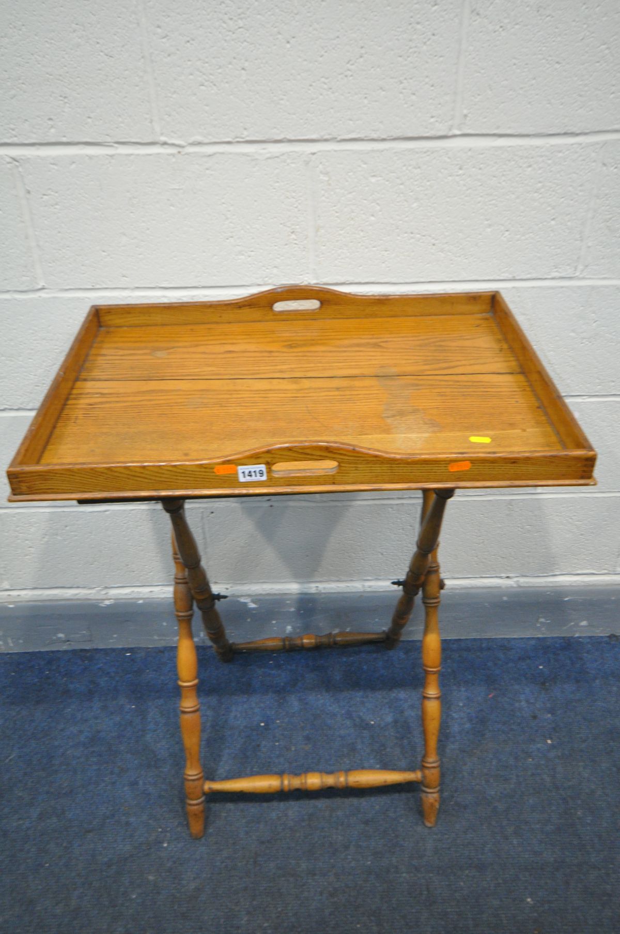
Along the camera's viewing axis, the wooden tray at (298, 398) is 4 feet out.
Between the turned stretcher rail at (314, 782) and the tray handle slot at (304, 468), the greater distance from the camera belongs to the turned stretcher rail.
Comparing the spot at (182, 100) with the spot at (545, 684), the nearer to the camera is the spot at (182, 100).
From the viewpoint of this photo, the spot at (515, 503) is 6 feet away.
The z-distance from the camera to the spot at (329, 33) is 5 feet.
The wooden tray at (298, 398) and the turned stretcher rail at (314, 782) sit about 2 feet from each other.
